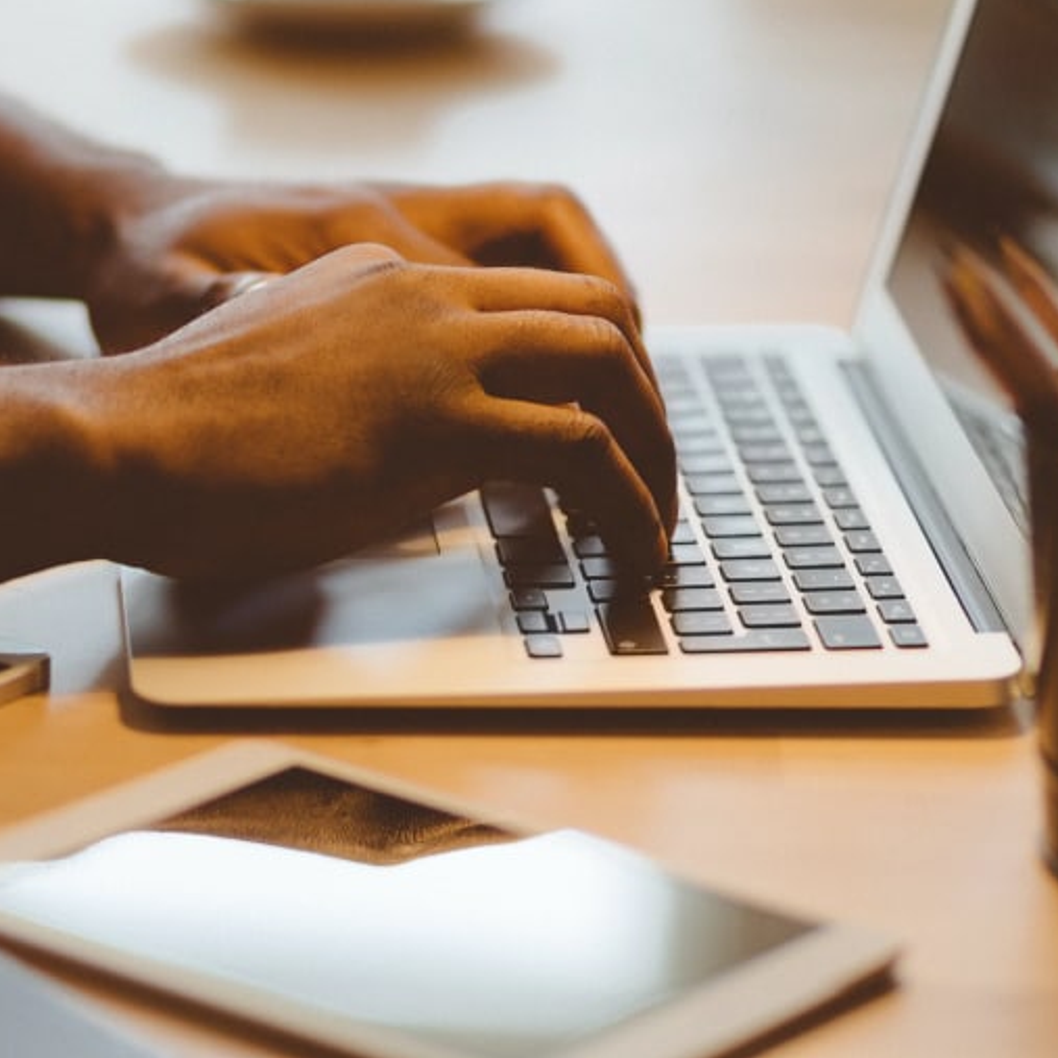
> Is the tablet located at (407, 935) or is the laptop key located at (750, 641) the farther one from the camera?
the laptop key
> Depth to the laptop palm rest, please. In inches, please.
33.2 in
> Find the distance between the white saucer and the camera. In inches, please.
52.0 in
